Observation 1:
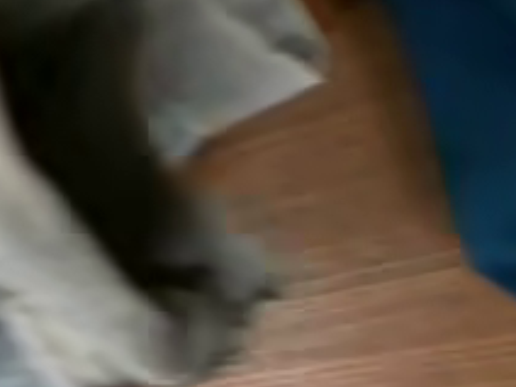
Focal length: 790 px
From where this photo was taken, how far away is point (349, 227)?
20.0 centimetres
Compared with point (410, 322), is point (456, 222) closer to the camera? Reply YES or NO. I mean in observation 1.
YES
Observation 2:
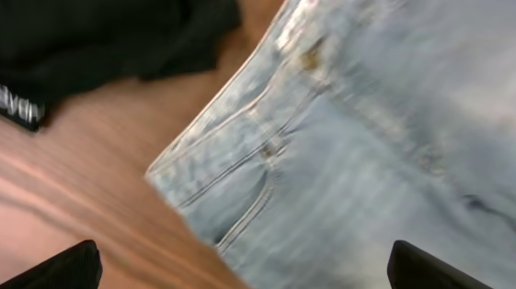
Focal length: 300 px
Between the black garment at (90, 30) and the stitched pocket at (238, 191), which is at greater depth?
the stitched pocket
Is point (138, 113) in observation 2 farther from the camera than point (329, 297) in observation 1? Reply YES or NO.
YES
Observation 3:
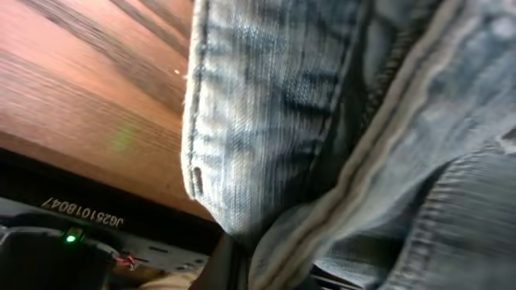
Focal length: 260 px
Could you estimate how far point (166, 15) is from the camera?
8.5 centimetres
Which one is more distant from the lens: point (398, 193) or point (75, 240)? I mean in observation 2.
point (398, 193)
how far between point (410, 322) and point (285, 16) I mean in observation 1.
8.4 centimetres
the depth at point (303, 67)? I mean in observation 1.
17.9 centimetres
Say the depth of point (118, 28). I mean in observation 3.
9.0 centimetres
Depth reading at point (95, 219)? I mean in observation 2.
26.1 centimetres
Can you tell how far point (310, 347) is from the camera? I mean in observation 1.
21.4 centimetres
